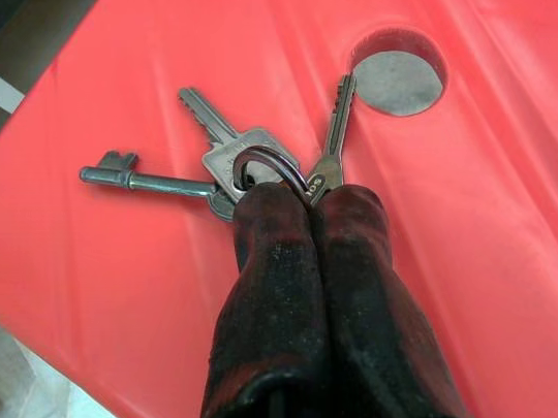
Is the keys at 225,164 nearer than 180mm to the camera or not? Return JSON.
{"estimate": true}
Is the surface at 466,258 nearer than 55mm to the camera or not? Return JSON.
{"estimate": false}
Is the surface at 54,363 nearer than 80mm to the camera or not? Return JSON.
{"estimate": false}
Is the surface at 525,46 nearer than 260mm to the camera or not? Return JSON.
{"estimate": true}
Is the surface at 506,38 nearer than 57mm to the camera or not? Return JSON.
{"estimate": false}
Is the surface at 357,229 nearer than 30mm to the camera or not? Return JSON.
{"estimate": false}
